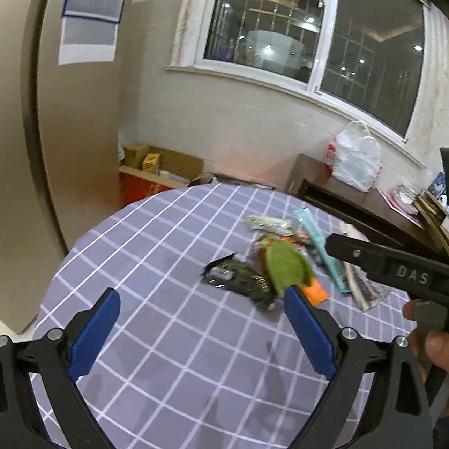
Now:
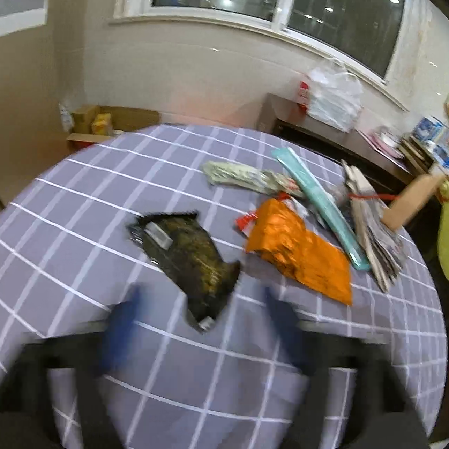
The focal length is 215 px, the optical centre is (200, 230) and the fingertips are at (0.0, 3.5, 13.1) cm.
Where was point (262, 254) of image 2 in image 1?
[266, 274]
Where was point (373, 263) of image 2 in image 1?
[354, 290]
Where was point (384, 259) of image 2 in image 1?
[363, 288]
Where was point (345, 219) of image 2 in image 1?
[336, 259]
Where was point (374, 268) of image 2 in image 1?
[354, 293]
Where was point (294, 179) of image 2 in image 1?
[305, 231]
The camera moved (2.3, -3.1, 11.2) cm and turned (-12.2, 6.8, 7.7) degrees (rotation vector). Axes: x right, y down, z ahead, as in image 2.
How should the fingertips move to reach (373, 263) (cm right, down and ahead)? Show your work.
In image 1: (354, 290)
Lens distortion: noticeable, but triangulation still works here
Without the rotation = (354, 290) rotated by (12.2, -6.8, -7.7) degrees = (318, 223)
Parallax in x = 318 − 373 = -55 px
Pixels from centre = 318 − 200 = 118 px
Depth = (focal length × move right − pixels from centre × move ahead) ÷ parallax = (215 × 2.3 − 118 × 11.2) ÷ (-55) = (494.5 − 1321.6) ÷ (-55) = -827.1 ÷ (-55) = 15.0 cm
Right of the camera ≈ 16.0 cm
Down from the camera ≈ 3.1 cm
From the fingertips = (right, down, depth) − fingertips = (16.0, 3.1, 15.0) − (0.0, 3.5, 13.1) = (16.0, -0.4, 1.9) cm
Between the fingers? no
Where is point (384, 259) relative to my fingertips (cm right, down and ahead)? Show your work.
In image 1: (363, 288)
Lens distortion: noticeable, but triangulation still works here
Without the rotation = (363, 288) rotated by (12.2, -6.8, -7.7) degrees = (326, 220)
Parallax in x = 326 − 384 = -58 px
Pixels from centre = 326 − 200 = 126 px
Depth = (focal length × move right − pixels from centre × move ahead) ÷ parallax = (215 × 2.3 − 126 × 11.2) ÷ (-58) = (494.5 − 1411.2) ÷ (-58) = -916.7 ÷ (-58) = 15.8 cm
Right of the camera ≈ 18.7 cm
Down from the camera ≈ 3.0 cm
From the fingertips = (right, down, depth) − fingertips = (18.7, 3.0, 15.8) − (0.0, 3.5, 13.1) = (18.7, -0.5, 2.7) cm
Between the fingers? no
